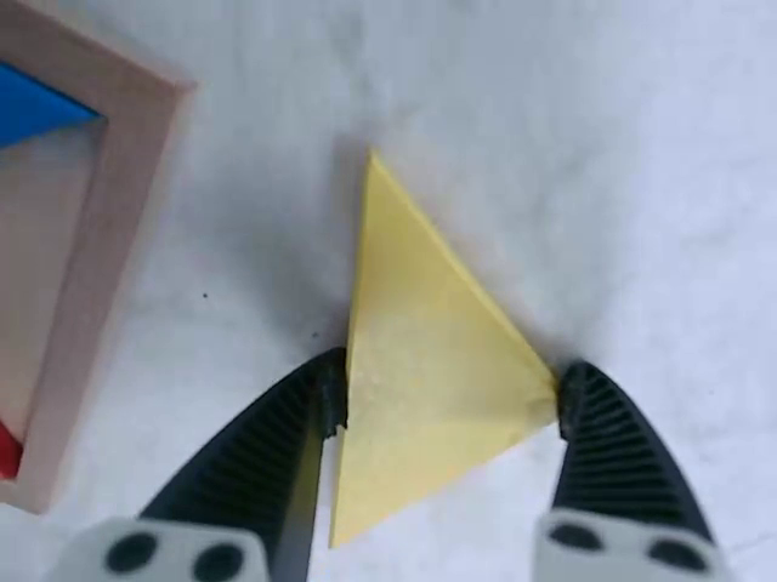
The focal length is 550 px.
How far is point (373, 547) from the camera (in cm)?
16.1
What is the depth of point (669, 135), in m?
0.106
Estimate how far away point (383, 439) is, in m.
0.133
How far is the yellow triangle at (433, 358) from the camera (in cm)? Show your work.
Real span ≈ 4.3 cm
Opposite edges: (349, 351), (546, 369)
Apparent span = sqrt((546 - 349)^2 + (369 - 351)^2) = 198 px
Depth = focal length * real span / apparent span = 550 * 4.3 / 198 = 11.9 cm
